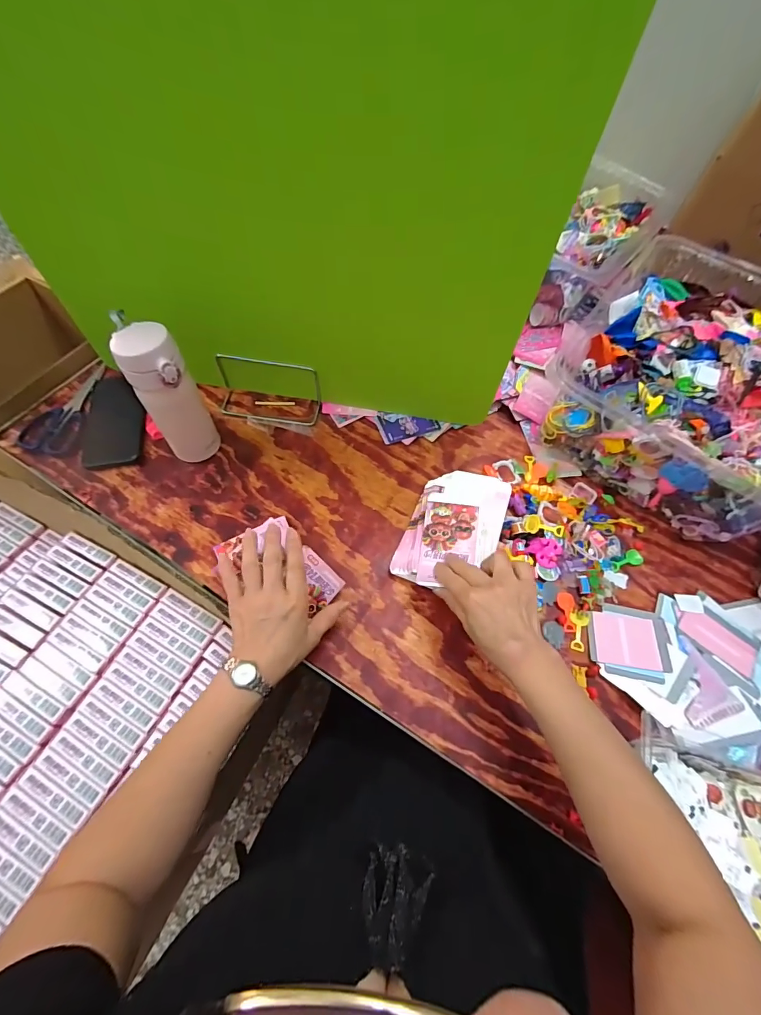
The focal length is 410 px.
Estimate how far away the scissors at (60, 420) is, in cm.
62.8
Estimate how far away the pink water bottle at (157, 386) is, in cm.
53.0
